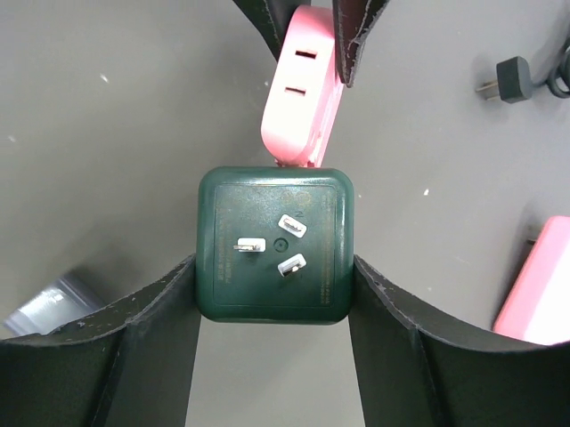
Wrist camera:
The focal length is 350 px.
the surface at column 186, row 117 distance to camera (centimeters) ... 19.8
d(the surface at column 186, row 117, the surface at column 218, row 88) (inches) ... 1.1
